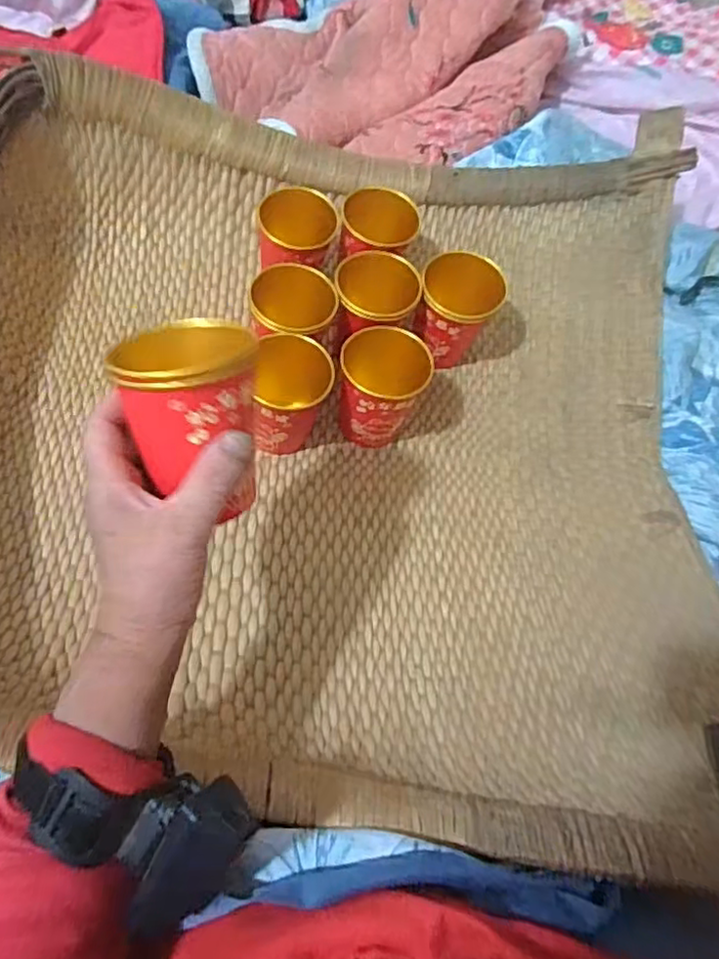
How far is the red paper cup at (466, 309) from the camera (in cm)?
56.4
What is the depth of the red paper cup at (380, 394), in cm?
52.6
